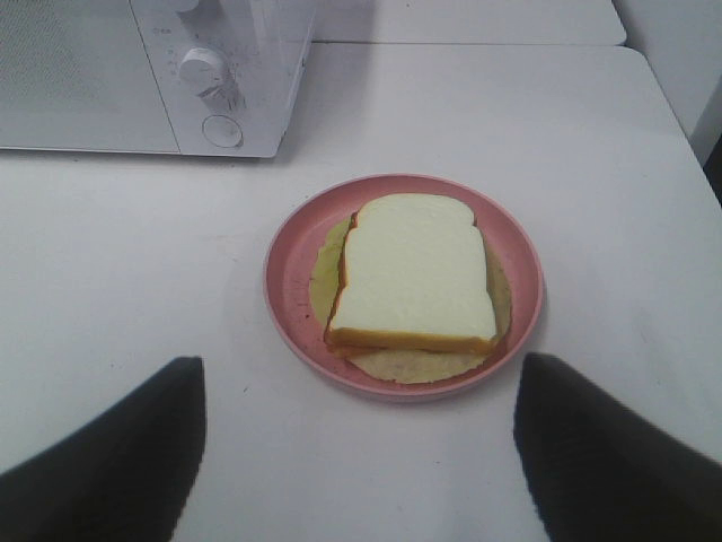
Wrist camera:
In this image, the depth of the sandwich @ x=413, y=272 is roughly 0.40 meters.
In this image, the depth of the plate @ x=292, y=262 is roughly 0.46 meters.
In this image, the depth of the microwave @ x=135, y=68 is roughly 0.48 meters.
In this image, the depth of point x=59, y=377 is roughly 0.41 meters.
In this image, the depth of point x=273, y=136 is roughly 0.52 meters.
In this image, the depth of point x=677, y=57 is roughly 0.60 meters.
